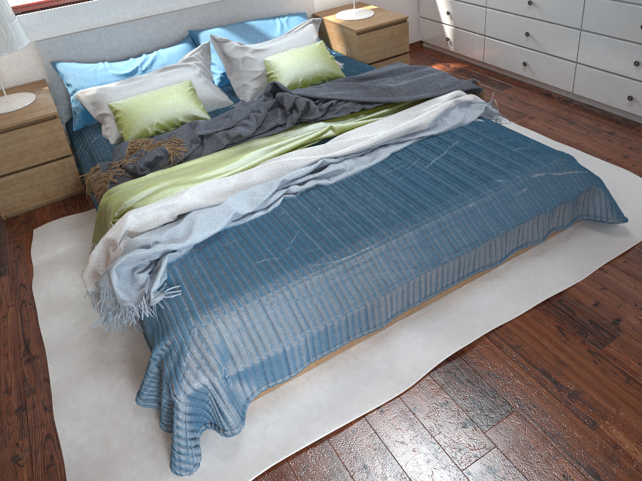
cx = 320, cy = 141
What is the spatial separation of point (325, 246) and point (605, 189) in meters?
1.27

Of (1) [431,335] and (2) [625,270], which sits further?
(2) [625,270]

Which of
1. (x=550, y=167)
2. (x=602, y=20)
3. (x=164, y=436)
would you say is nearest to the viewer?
(x=164, y=436)

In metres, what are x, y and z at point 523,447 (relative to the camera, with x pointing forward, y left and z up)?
(1.59, -0.59, -0.89)

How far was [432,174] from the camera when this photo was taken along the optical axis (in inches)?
93.3

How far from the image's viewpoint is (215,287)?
1872mm

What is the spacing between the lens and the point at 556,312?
6.63ft

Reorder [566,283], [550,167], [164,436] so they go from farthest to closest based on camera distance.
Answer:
[550,167]
[566,283]
[164,436]

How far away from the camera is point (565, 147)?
9.85 ft

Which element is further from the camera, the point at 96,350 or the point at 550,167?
the point at 550,167

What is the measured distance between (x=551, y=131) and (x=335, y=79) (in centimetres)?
131

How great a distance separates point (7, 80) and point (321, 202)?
2.19 metres

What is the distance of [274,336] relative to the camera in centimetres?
175

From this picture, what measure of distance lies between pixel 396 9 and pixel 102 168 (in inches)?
108

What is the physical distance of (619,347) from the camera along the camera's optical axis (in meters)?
1.86

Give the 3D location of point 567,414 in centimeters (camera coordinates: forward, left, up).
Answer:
(167, -75, -83)

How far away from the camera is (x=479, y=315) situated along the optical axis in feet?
6.64

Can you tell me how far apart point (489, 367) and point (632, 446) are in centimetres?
44

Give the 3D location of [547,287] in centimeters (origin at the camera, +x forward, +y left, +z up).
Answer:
(211, -87, -56)

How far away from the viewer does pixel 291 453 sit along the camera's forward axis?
5.33 feet

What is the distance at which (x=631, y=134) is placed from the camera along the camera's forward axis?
310 cm

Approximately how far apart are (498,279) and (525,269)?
12 cm

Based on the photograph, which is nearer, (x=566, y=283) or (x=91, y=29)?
(x=566, y=283)
